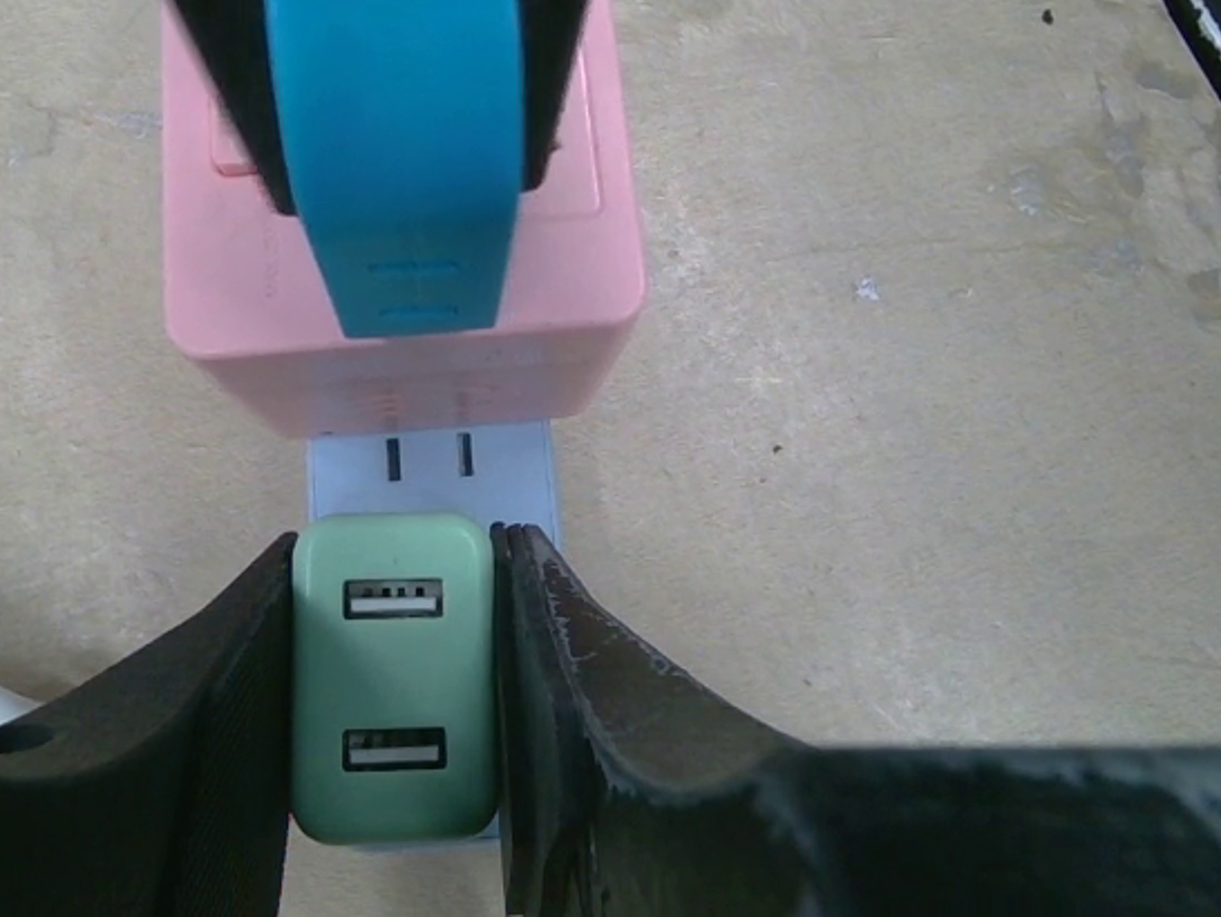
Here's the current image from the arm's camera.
Sweeping a ruler's edge bottom-to-top across the picture, which object does it meet first, the green USB charger plug or the pink socket block located at [325, 385]? Format: JSON
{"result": "the green USB charger plug"}
If this photo were rotated 180 degrees, would the green USB charger plug end up right of centre? Format: JSON
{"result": "yes"}
With image rows numbered from the top starting at zero, is the row number of the pink socket block located at [325, 385] larger than that of the green USB charger plug? Format: JSON
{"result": "no"}
Which way, left or right, should the robot turn its wrist to bring the pink socket block located at [325, 385] to the middle of the picture? Format: JSON
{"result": "left"}
